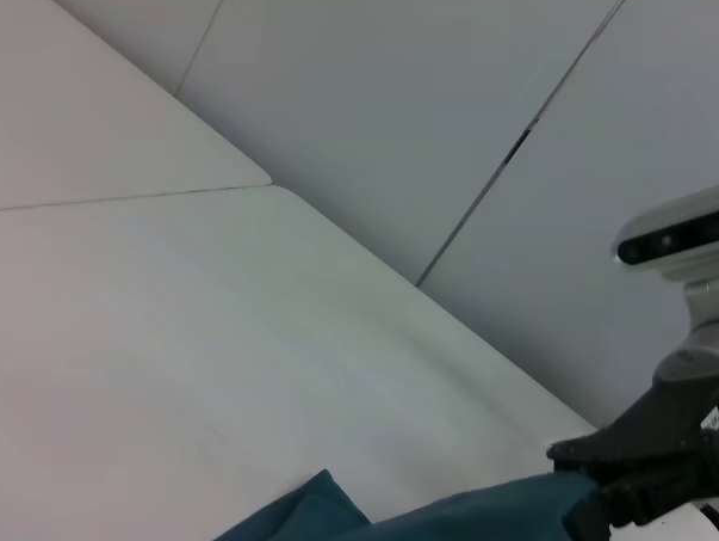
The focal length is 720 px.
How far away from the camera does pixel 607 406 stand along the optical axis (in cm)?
78.2

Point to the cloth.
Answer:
[451, 530]

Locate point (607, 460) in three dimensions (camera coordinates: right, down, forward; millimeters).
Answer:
(129, 99, 383)

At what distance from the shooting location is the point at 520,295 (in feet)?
2.617

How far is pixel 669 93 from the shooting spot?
70.3cm

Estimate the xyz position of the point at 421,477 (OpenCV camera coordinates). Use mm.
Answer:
(42, 142, 498)

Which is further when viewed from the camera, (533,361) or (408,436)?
(533,361)

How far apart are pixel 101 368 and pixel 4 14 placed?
1.888 ft

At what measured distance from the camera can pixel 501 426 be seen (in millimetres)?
633

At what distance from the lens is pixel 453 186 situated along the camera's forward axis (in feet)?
2.640

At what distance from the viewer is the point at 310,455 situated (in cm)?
45.0

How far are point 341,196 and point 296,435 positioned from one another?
44.6 cm

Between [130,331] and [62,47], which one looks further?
[62,47]

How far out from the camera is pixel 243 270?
24.08 inches

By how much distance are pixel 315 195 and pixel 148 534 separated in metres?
0.581

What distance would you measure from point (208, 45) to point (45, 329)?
0.568 meters

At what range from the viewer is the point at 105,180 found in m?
0.612

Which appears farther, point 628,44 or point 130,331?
point 628,44
